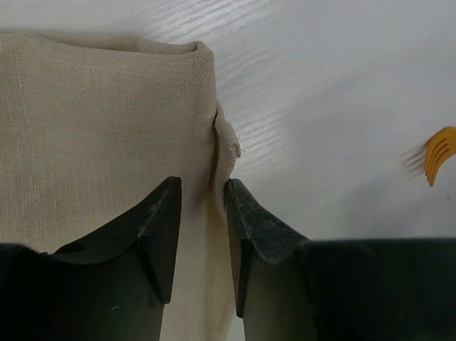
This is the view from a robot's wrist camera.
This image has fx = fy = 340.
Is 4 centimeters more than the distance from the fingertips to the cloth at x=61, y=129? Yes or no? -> No.
